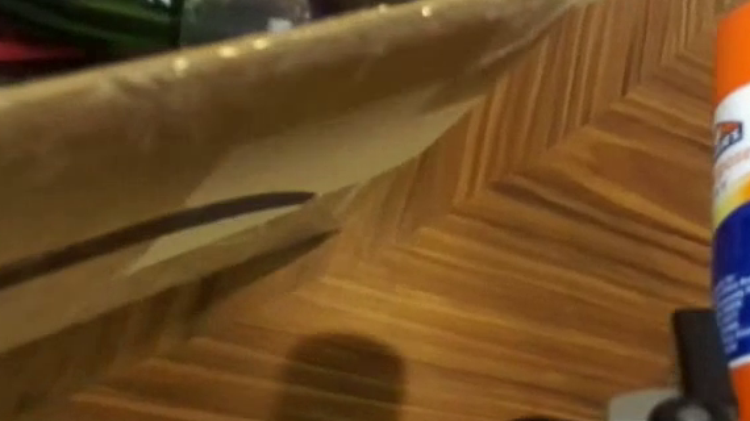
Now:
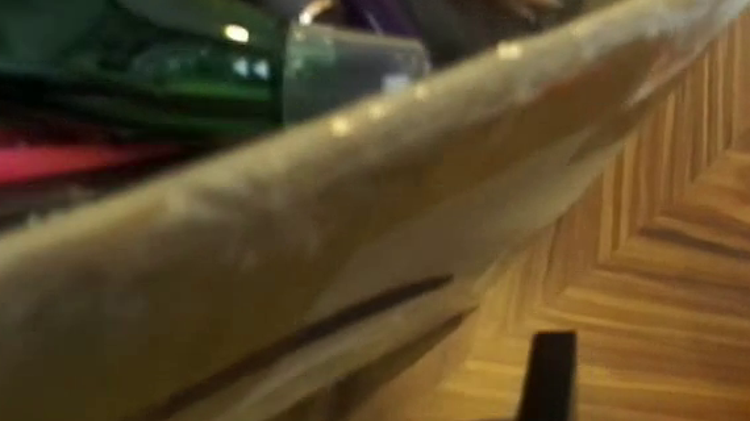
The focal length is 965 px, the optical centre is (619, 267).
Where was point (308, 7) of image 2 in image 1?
out of view
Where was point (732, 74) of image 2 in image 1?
[598, 60]
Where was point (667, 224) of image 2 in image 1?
[519, 184]
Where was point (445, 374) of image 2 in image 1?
[302, 284]
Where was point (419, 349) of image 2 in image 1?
[278, 261]
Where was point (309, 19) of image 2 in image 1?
out of view
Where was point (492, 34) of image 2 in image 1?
out of view
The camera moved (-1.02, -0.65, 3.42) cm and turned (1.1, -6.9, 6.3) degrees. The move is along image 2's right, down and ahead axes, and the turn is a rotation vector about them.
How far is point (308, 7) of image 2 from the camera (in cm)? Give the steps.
Match in image 1: out of view, so can't triangulate
Depth by eye ≈ 13.3 cm
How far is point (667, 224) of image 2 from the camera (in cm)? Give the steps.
Match in image 1: (519, 184)
Lens distortion: small
With the camera's turn undone = (519, 184) rotated by (-1.1, 6.9, -6.3) degrees = (628, 208)
Parallax in x = 628 - 667 = -39 px
Pixels from centre = 628 - 619 = 9 px
Depth = (focal length * move right - pixels from centre * move ahead) / parallax = (965 * (-1.02) - 9 * 3.42) / (-39) = (-984.3 - 30.78) / (-39) = -1015.08 / (-39) = 26.0 cm
